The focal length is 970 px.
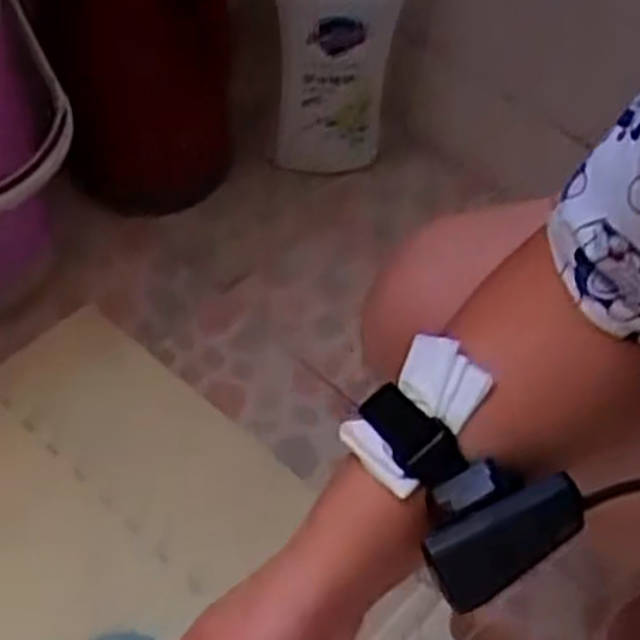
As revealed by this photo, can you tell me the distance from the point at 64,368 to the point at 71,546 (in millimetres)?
179

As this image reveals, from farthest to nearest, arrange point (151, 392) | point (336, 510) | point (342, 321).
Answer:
point (342, 321)
point (151, 392)
point (336, 510)

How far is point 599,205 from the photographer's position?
1.330 ft

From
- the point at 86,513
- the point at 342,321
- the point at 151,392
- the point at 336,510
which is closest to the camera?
the point at 336,510

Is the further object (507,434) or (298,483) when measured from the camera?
(298,483)

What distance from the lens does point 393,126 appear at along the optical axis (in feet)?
3.327

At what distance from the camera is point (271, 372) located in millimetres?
884

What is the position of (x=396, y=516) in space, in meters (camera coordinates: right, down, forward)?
(0.034, 0.087, 0.429)

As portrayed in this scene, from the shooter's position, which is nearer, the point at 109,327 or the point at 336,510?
the point at 336,510

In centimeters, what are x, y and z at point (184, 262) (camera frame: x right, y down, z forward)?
(-13.4, -5.7, 96.1)

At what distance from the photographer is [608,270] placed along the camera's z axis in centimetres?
40.6

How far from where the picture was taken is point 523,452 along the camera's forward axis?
443 mm

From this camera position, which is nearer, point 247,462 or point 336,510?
point 336,510

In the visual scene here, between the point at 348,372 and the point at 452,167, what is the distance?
13.14 inches

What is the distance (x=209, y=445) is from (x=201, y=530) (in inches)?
3.45

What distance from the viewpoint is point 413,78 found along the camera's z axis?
0.994 meters

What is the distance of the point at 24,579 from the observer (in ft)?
2.342

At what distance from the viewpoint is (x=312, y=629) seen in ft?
1.364

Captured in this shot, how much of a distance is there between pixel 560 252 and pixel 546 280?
0.044 m

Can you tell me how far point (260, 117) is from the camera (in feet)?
3.865

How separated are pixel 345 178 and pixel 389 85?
0.354 feet

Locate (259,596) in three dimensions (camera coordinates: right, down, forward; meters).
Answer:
(-0.026, 0.120, 0.418)

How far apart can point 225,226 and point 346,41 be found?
0.219 meters
